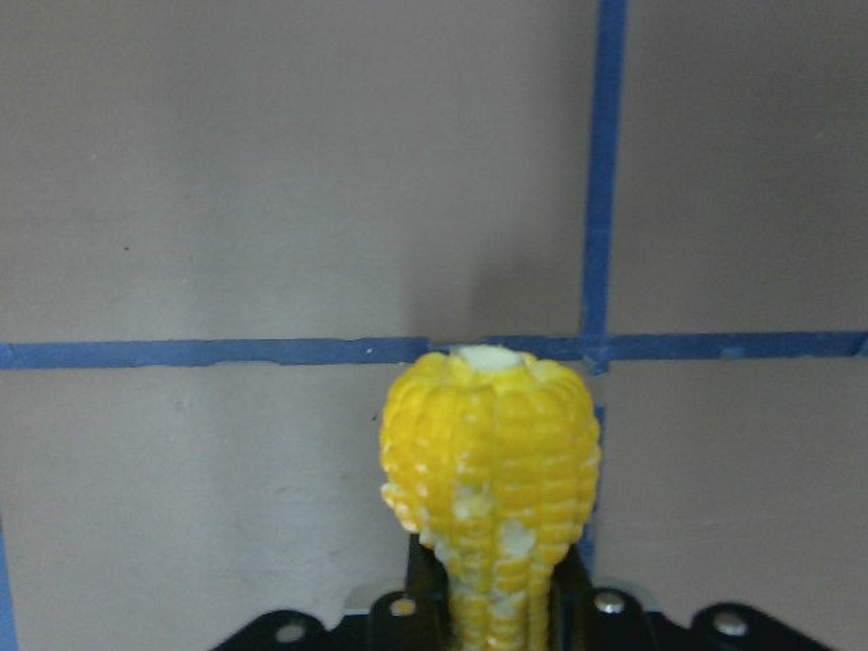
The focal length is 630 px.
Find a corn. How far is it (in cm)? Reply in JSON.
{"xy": [490, 450], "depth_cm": 12.9}
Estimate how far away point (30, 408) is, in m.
0.242
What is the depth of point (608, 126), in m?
0.224
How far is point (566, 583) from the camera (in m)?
0.126
